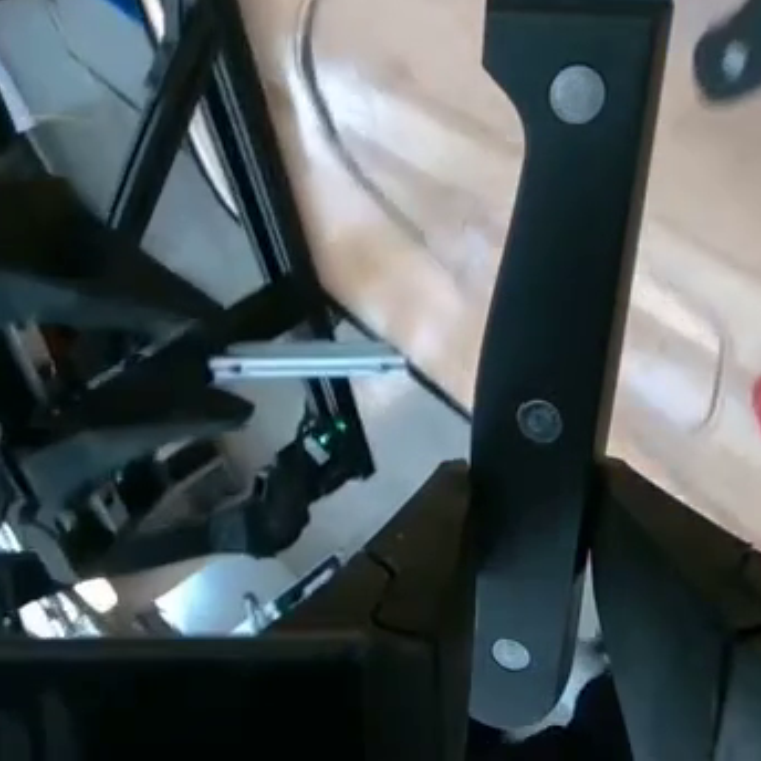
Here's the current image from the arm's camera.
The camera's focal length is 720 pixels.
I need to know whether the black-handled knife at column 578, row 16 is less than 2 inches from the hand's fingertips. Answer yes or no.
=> No.
